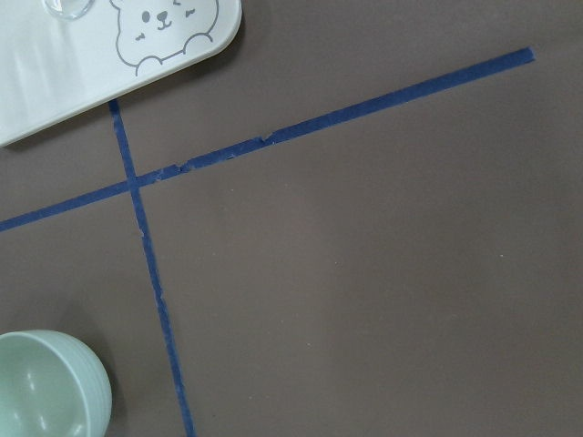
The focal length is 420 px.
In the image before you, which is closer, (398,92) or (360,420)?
(398,92)

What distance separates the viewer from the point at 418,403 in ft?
1.010

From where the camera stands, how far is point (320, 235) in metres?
0.325

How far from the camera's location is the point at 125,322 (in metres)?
0.388

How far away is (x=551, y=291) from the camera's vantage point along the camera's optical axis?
277 millimetres

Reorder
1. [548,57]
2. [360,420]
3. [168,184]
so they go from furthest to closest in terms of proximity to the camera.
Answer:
[168,184] → [360,420] → [548,57]

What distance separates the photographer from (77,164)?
0.397 metres

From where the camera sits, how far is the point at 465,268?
0.293 m

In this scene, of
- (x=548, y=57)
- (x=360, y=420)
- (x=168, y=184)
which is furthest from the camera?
(x=168, y=184)

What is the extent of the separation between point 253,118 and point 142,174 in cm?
11.6

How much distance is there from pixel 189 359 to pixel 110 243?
0.128m

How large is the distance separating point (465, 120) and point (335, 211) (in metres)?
0.110

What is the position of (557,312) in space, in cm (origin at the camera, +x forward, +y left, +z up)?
(27.6, -17.4, -6.3)

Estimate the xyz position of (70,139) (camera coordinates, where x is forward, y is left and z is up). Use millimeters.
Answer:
(398, 210, 73)

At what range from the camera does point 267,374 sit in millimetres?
346

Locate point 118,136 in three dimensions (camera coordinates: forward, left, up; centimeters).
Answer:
(38.0, 15.7, 7.3)

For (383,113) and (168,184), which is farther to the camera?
(168,184)

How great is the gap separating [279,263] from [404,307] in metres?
0.101

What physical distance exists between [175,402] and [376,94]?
31.2 cm

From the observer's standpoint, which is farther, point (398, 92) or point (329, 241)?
point (329, 241)

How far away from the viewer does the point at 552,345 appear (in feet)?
0.912

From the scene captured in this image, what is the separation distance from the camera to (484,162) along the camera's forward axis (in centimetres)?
28.5

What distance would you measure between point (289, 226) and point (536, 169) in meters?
0.176
